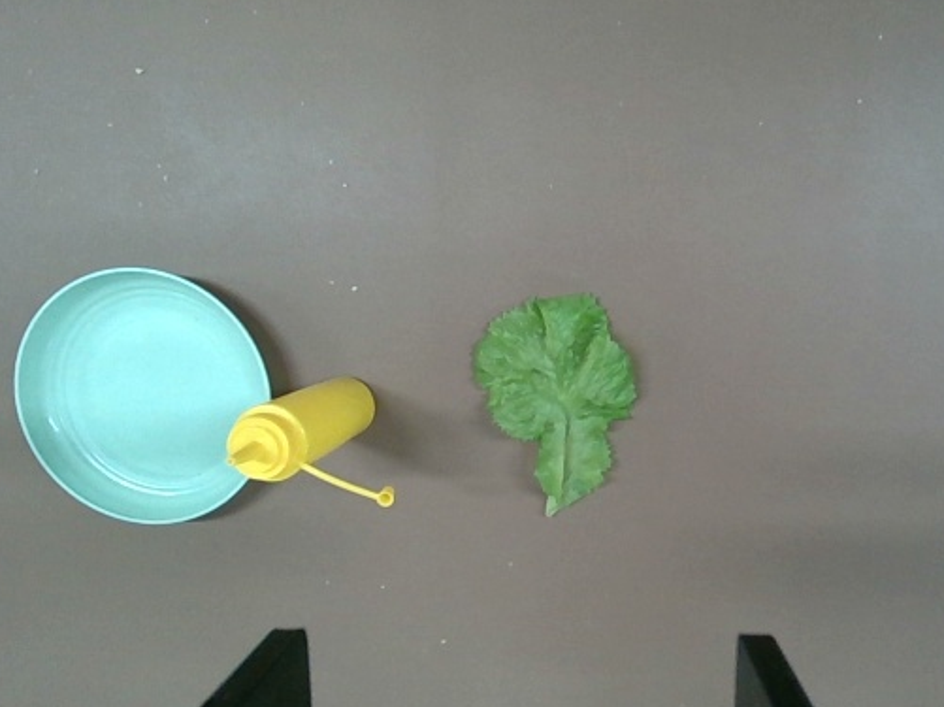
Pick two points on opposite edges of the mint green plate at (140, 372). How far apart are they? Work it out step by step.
True size ≈ 19.5 cm
Edge pixels: (103, 512), (171, 276)
Size in the image = √((171 − 103)² + (512 − 276)²) = 246 px
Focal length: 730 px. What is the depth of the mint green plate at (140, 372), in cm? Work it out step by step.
Depth = focal length × true size ÷ size in the image = 730 × 19.5 ÷ 246 = 57.9 cm
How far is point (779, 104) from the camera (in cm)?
52.7
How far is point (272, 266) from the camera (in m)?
0.556
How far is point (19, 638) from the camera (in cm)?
61.0
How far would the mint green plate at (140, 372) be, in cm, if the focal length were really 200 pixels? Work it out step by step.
Depth = focal length × true size ÷ size in the image = 200 × 19.5 ÷ 246 = 15.9 cm
